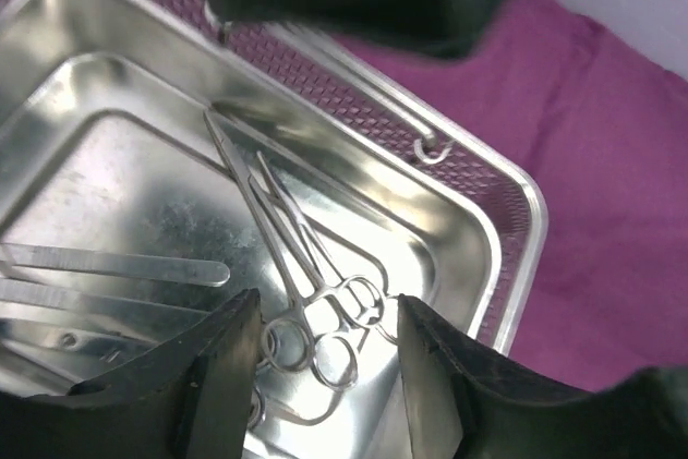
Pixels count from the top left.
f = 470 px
Question: The cloth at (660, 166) within 50 centimeters of the fingers' ends?
Answer: yep

